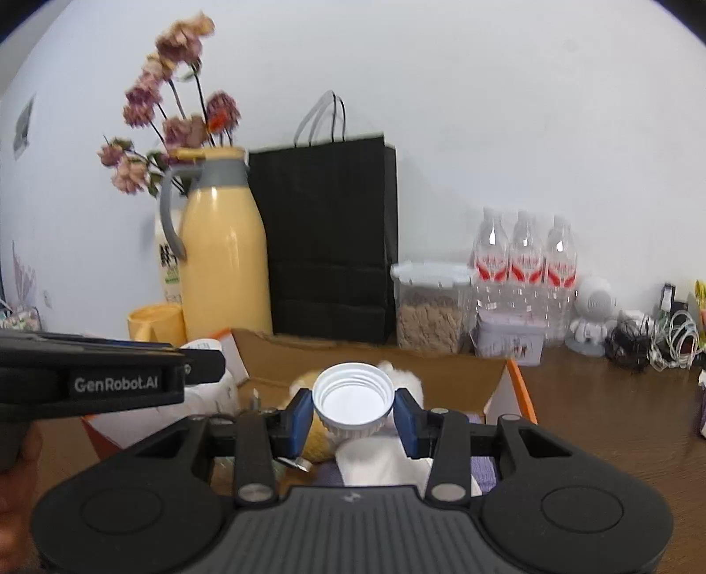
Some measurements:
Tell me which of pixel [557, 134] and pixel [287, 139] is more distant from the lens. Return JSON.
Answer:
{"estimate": "pixel [287, 139]"}
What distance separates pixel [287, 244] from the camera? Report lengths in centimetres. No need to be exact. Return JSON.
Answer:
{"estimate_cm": 52}
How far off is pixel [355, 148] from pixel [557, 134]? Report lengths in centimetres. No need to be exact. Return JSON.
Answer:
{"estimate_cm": 36}
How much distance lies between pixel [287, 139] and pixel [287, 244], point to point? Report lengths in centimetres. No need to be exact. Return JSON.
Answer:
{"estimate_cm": 23}
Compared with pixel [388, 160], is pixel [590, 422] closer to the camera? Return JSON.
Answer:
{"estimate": true}
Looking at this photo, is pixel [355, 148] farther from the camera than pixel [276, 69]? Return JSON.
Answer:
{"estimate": false}
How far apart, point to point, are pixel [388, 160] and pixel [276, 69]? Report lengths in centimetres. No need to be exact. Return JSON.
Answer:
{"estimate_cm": 36}
